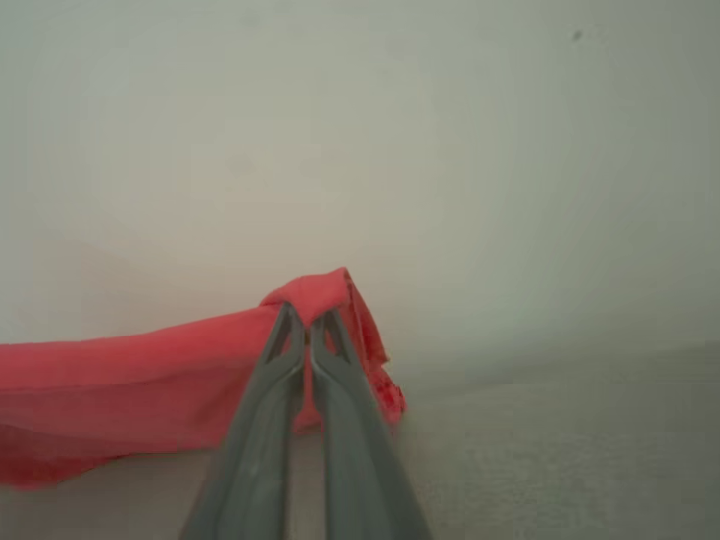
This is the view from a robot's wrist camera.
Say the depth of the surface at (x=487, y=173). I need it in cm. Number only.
31

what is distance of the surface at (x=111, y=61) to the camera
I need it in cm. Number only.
27

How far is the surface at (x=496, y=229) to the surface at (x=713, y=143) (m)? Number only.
0.17

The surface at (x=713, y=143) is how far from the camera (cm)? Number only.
31

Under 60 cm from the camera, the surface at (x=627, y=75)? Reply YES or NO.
YES.

